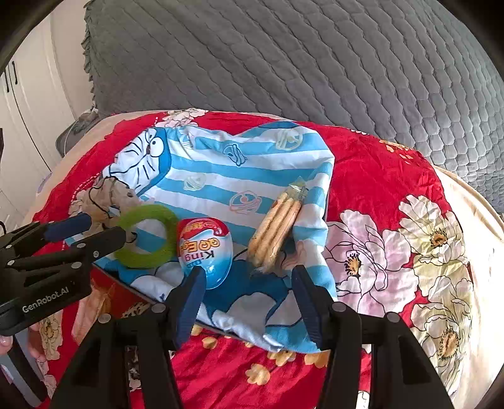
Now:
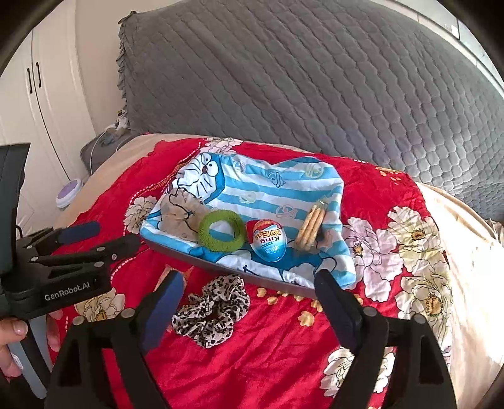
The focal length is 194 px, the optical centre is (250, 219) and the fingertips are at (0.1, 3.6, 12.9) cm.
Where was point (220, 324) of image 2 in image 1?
[135, 369]
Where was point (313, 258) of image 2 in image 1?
[273, 285]
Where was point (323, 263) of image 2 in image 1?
[288, 298]
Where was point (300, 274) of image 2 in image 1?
[245, 317]
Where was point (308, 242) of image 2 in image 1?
[265, 259]
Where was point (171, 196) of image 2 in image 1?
[93, 190]
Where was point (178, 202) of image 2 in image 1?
[99, 197]
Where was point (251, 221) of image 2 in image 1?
[186, 219]
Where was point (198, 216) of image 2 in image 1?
[121, 215]
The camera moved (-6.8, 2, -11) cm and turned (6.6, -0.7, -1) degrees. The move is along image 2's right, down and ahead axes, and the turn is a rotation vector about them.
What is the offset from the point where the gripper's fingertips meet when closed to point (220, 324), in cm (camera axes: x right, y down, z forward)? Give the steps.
Match in image 1: (135, 369)
Lens distortion: too large to triangulate
Depth ≈ 20.5 cm
Right of the camera ≈ -3.6 cm
Down from the camera ≈ 12.4 cm
Offset = (right, down, depth) − fingertips = (-3.6, 12.4, 20.5) − (0.1, 3.6, 12.9) = (-3.7, 8.8, 7.6) cm
If I closed now, would that point be between the fingertips? no
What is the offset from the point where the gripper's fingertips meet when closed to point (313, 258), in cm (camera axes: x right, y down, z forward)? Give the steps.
Match in image 1: (273, 285)
Lens distortion: small
Corrected for the turn = (273, 285) rotated by (-6.6, 0.7, 1) degrees = (275, 312)
Shift in y = 312 − 258 = 54 px
Pixels from centre = 312 − 219 = 93 px
Depth = (focal length × move down − pixels from centre × move ahead) / shift = (194 × 2 − 93 × (-11)) / 54 = (388 − (-1023)) / 54 = 1411 / 54 = 26.1 cm
Right of the camera ≈ 8.9 cm
Down from the camera ≈ 5.4 cm
Offset = (right, down, depth) − fingertips = (8.9, 5.4, 26.1) − (0.1, 3.6, 12.9) = (8.8, 1.8, 13.2) cm
If I closed now, would that point be between the fingertips? no
